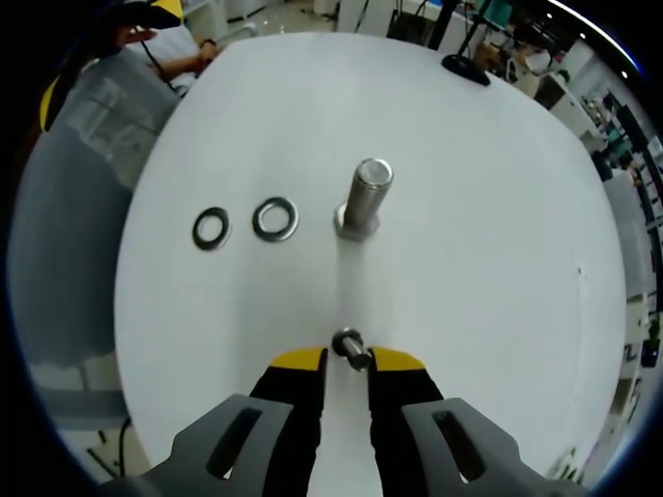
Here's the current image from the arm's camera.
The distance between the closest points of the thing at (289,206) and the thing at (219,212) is 1.7 centimetres.
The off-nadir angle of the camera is 16 deg.
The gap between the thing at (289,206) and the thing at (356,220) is 2.6 centimetres.
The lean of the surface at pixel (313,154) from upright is 90 deg.
